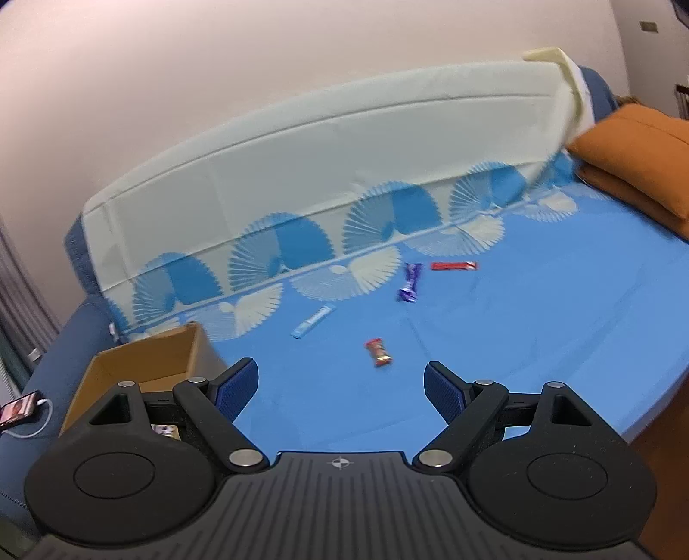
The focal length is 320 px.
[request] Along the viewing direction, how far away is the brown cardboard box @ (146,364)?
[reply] 55.7 cm.
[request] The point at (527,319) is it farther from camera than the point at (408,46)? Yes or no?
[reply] No.
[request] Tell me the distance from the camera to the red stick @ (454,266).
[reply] 66.8 cm.
